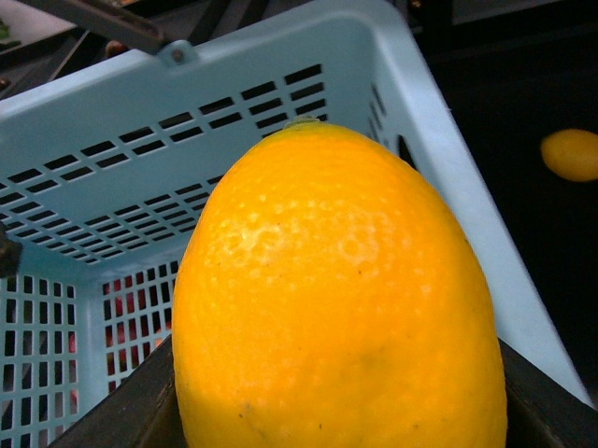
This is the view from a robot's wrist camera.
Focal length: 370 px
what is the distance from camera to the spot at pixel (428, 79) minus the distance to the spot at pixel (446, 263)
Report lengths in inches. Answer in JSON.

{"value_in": 4.6}

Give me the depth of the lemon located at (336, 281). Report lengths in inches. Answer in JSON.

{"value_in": 2.3}

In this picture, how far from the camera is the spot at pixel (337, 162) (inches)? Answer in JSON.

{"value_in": 2.6}

